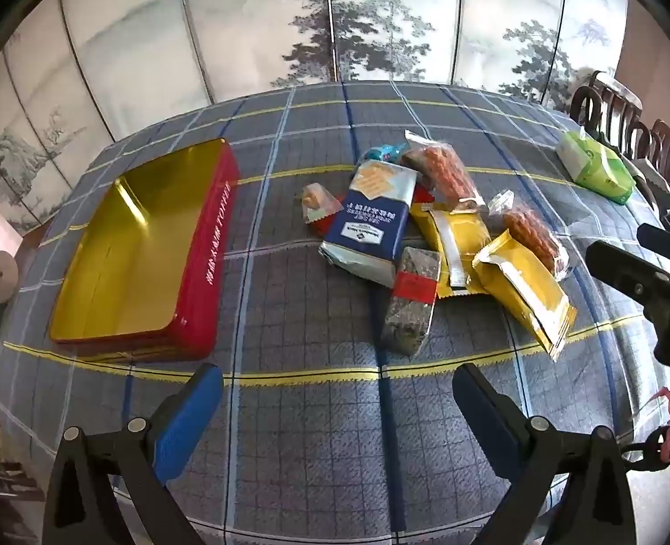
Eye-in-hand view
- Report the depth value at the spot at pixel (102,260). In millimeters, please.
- 240 mm
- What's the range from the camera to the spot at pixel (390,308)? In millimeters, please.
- 155 mm
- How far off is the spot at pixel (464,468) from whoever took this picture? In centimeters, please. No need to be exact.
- 12 cm
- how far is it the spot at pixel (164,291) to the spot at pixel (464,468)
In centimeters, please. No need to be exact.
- 27 cm
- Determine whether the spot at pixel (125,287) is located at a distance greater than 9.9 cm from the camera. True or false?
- true
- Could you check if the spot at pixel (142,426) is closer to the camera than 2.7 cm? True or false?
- false
